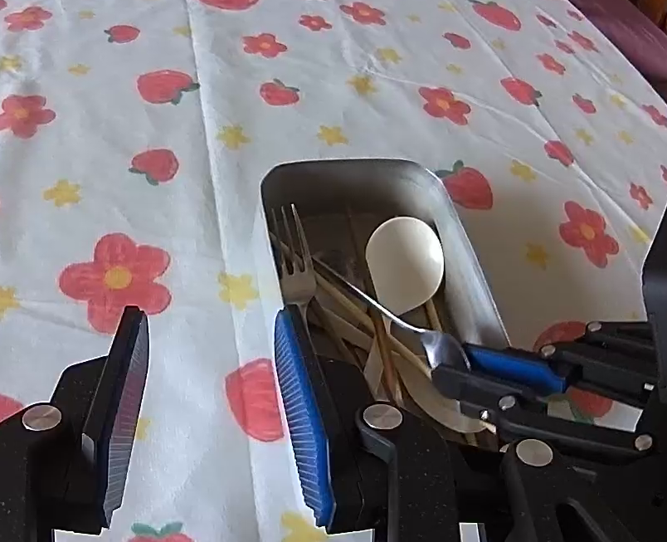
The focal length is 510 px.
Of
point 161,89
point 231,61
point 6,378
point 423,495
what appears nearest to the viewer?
point 423,495

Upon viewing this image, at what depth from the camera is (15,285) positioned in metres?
0.269

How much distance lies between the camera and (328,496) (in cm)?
8.2

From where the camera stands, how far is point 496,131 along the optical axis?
46.8 cm

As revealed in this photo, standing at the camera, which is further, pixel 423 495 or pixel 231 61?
pixel 231 61

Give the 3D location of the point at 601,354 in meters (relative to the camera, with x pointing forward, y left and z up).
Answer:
(0.207, -0.123, -0.041)

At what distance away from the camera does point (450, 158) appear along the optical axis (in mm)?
427

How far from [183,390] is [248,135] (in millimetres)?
210

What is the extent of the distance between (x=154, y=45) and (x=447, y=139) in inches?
11.40

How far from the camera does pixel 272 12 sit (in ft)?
1.656

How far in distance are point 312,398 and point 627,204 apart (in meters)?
0.481

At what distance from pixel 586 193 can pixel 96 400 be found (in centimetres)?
47.3

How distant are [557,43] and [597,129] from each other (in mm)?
192

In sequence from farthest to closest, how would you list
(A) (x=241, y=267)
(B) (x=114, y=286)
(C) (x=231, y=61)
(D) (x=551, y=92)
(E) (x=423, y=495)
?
(D) (x=551, y=92) → (C) (x=231, y=61) → (A) (x=241, y=267) → (B) (x=114, y=286) → (E) (x=423, y=495)

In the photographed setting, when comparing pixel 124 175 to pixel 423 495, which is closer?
pixel 423 495

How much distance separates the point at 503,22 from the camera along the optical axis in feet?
2.060

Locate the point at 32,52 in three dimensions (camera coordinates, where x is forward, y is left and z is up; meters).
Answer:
(0.390, 0.280, 0.205)

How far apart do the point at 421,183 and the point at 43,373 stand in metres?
0.260

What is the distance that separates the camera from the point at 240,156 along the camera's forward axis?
0.372 metres

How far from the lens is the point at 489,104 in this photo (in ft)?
1.615

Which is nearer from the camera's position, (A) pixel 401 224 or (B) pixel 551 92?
(A) pixel 401 224

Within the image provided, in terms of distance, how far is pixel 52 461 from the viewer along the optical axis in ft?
0.240

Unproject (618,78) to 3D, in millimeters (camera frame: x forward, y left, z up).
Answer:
(627, -435, 251)
